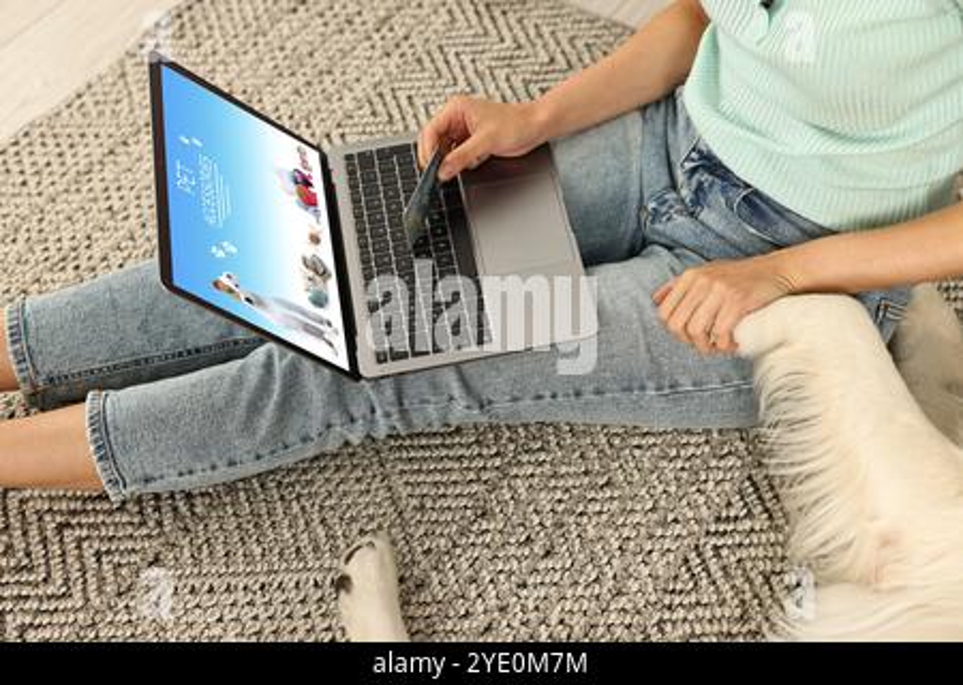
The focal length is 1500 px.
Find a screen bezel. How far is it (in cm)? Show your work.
Pixel: (167, 217)
Edge pixels: (150, 54), (356, 379)
Size in pixels = √((356 − 150)² + (379 − 54)²) = 385 px
Physical size ≈ 29.5 cm
Depth = focal length × physical size ÷ size in pixels = 1500 × 29.5 ÷ 385 = 114.9 cm
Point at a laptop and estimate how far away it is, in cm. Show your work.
Pixel: (356, 240)
Edge pixels: (159, 180), (595, 317)
Size in pixels = √((595 − 159)² + (317 − 180)²) = 457 px
Physical size ≈ 37.9 cm
Depth = focal length × physical size ÷ size in pixels = 1500 × 37.9 ÷ 457 = 124.4 cm
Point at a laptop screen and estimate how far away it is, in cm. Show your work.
Pixel: (249, 219)
Edge pixels: (167, 65), (343, 369)
Size in pixels = √((343 − 167)² + (369 − 65)²) = 351 px
Physical size ≈ 28.5 cm
Depth = focal length × physical size ÷ size in pixels = 1500 × 28.5 ÷ 351 = 121.8 cm
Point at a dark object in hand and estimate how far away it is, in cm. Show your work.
Pixel: (422, 200)
Edge pixels: (409, 242), (439, 148)
Size in pixels = √((439 − 409)² + (242 − 148)²) = 99 px
Physical size ≈ 8.3 cm
Depth = focal length × physical size ÷ size in pixels = 1500 × 8.3 ÷ 99 = 125.8 cm
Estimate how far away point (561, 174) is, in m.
1.32
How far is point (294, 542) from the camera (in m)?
1.35
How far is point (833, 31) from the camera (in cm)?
113.8
